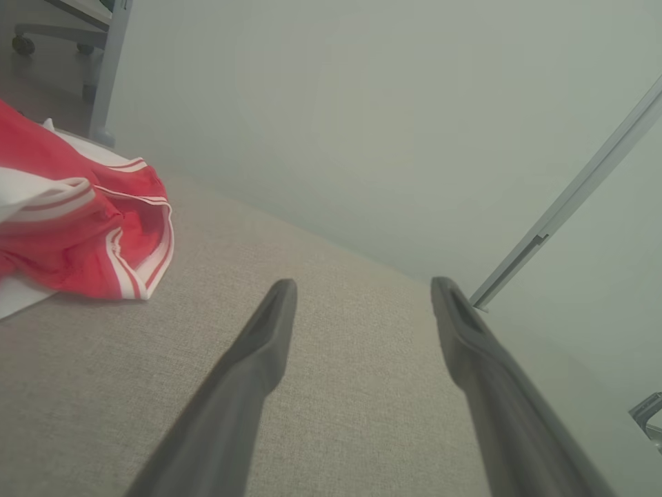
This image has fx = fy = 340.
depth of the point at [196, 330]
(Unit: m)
0.266 m
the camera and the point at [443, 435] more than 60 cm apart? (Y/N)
N
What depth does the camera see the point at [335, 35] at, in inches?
25.6 in
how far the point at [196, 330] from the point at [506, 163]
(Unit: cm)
75.2 cm
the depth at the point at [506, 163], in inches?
29.6 in
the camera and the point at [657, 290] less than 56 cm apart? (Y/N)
N
